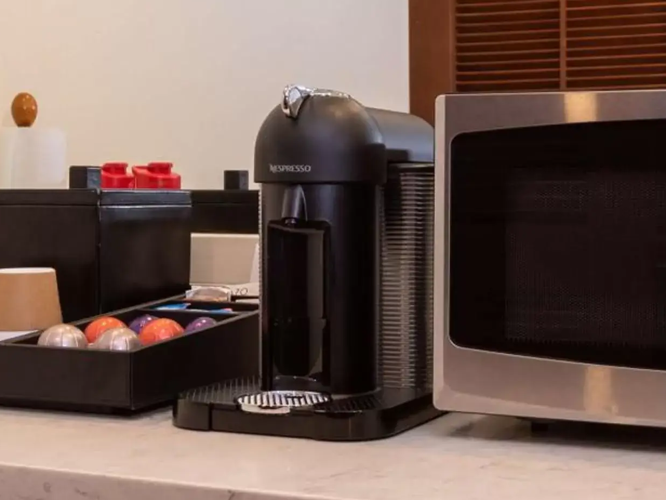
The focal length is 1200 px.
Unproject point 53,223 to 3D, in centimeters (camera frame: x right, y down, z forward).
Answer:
(-31, -3, 133)

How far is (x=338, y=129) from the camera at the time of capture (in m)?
1.04

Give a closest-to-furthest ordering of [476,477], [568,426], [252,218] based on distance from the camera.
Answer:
1. [476,477]
2. [568,426]
3. [252,218]

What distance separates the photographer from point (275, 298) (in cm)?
107

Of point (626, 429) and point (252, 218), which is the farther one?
point (252, 218)

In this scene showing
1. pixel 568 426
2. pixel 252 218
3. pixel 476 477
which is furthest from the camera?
pixel 252 218

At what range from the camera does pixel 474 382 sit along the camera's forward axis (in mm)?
959

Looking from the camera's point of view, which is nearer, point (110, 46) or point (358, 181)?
point (358, 181)

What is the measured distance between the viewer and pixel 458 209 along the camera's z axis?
98cm

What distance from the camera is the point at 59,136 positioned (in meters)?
1.69

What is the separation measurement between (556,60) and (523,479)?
63 centimetres

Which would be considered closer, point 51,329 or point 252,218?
point 51,329

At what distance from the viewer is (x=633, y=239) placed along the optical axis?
0.92 m

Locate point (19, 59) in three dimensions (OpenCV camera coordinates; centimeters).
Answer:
(-44, -27, 170)

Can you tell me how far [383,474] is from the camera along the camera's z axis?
2.77ft

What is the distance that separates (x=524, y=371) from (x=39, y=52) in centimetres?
101

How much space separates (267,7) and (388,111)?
1.59ft

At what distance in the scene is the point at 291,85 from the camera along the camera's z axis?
1208 millimetres

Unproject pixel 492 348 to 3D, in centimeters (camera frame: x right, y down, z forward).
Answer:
(13, 8, 96)

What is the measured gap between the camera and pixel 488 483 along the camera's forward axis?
0.82 m

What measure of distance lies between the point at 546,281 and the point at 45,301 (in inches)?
21.3

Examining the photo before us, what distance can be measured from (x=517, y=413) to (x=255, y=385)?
0.28m

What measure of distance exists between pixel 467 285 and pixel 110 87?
0.84 m
